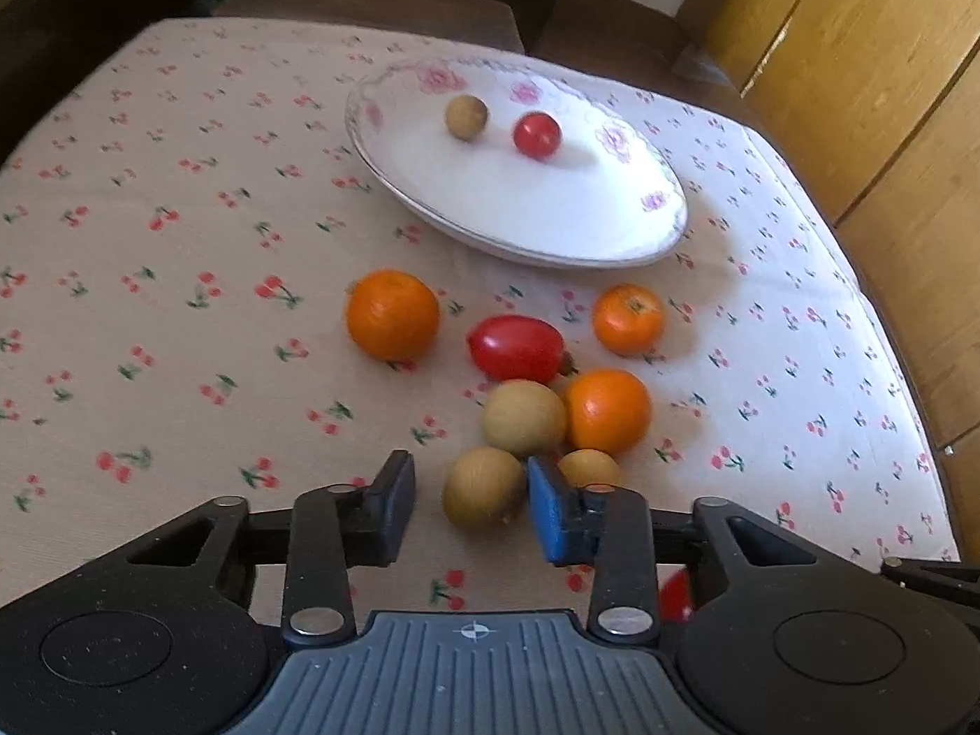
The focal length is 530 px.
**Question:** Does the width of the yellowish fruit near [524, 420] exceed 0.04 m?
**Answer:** No.

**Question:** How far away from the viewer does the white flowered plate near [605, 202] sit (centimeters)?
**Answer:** 28.8 cm.

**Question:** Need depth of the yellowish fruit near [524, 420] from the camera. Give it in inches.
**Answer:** 6.9 in.

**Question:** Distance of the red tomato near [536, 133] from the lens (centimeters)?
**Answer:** 28.0 cm.

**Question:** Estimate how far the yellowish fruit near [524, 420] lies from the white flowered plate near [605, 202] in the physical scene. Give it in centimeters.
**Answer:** 16.6 cm.

